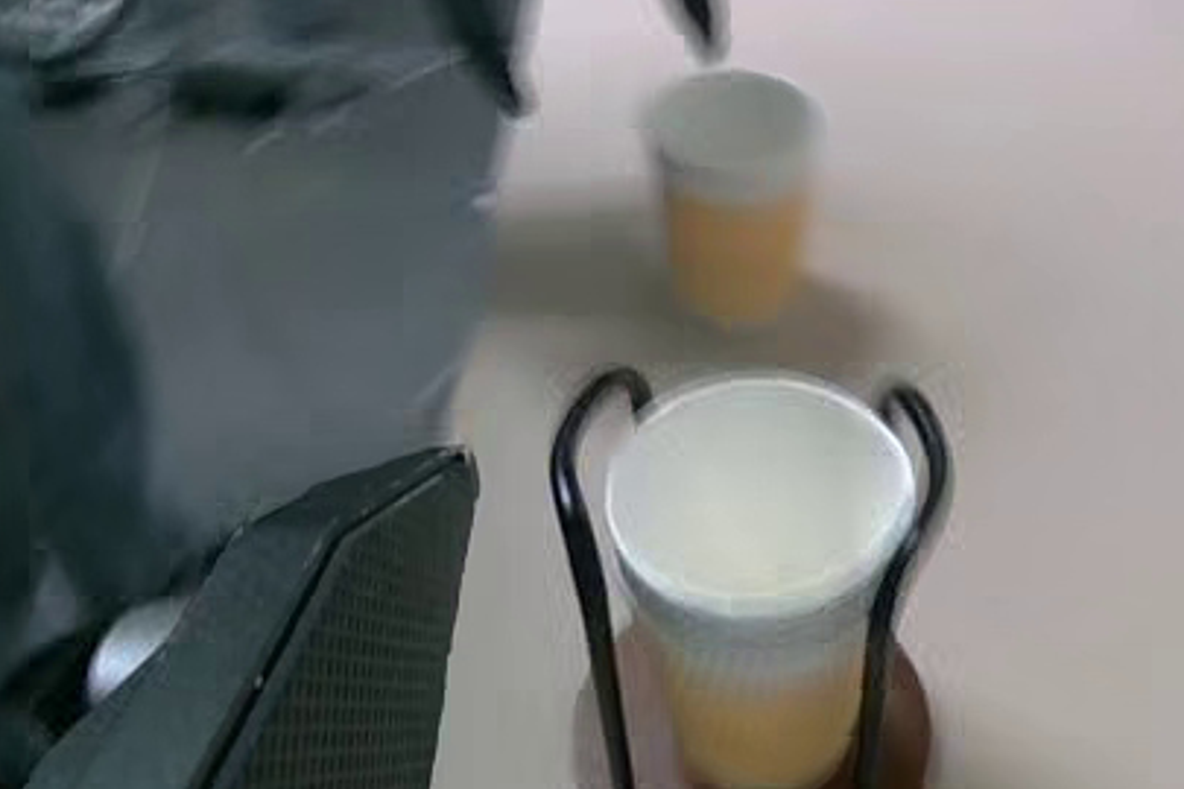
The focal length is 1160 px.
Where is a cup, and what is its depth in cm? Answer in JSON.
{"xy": [729, 130], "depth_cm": 42.6}
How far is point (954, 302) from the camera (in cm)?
47.0
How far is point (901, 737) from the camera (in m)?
0.324
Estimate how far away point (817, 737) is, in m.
0.287
